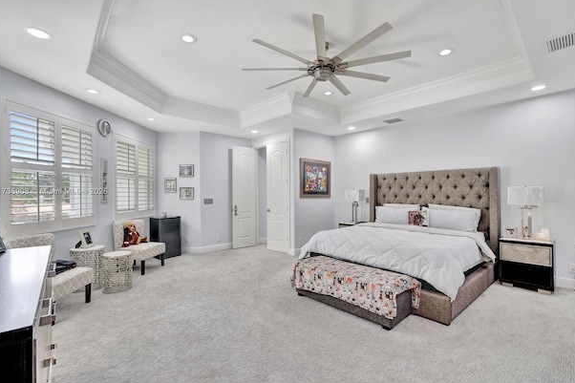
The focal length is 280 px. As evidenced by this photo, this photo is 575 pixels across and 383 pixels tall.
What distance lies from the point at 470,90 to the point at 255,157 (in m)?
4.42

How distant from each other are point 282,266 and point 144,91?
350cm

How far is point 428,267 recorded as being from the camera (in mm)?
2797

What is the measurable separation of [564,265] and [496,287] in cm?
92

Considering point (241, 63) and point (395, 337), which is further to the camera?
point (241, 63)

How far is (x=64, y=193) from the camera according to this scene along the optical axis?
3.78 metres

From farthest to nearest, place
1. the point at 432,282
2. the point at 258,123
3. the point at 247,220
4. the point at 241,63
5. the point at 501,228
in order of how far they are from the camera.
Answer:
1. the point at 247,220
2. the point at 258,123
3. the point at 501,228
4. the point at 241,63
5. the point at 432,282

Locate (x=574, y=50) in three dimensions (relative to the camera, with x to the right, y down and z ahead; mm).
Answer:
(2758, -1358, 2625)

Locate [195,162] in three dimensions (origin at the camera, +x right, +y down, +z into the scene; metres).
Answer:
(-1.94, -0.61, 5.88)

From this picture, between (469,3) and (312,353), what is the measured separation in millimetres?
3206

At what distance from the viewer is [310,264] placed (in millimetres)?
3370

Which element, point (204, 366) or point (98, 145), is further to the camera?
point (98, 145)

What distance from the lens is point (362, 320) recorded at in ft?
9.04

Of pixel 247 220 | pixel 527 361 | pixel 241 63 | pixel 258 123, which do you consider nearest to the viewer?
pixel 527 361

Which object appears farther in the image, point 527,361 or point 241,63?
point 241,63

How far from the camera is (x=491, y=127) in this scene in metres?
4.23

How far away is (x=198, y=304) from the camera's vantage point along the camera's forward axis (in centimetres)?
320

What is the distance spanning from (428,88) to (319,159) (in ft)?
8.57

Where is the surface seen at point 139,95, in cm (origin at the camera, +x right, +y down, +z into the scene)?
(-216, -140, 409)

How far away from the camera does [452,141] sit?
465 centimetres

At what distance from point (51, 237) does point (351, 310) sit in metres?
3.54

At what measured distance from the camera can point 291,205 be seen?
5663 mm

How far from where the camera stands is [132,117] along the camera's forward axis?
4.89 m
